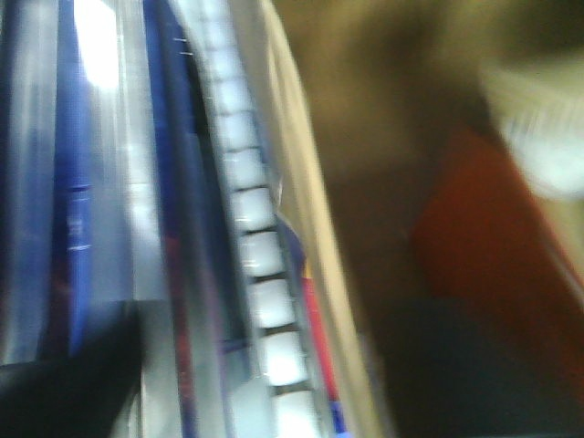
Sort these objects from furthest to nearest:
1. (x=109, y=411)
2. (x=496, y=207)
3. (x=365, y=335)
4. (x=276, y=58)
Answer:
(x=365, y=335) → (x=496, y=207) → (x=276, y=58) → (x=109, y=411)

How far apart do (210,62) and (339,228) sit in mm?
214

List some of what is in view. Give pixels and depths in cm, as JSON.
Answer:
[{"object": "white roller track", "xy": [260, 275], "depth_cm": 31.5}]

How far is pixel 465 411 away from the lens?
78mm

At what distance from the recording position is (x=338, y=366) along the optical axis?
4.74 inches

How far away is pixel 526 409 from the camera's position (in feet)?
0.247

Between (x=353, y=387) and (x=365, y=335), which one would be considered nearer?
(x=353, y=387)

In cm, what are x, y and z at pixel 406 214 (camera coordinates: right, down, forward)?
(8.3, 1.0, 29.9)

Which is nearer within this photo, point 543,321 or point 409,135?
point 543,321

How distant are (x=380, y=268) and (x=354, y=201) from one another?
0.050 m

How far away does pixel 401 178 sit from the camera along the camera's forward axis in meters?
0.314

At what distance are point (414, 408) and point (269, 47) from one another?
0.105 meters

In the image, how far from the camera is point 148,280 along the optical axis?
0.979 feet

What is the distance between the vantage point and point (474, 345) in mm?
93

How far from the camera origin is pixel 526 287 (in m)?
0.171

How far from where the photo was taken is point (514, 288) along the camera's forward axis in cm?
18.0

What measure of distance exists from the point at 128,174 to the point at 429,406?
11.50 inches

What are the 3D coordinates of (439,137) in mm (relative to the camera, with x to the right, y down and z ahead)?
(116, -46, 333)
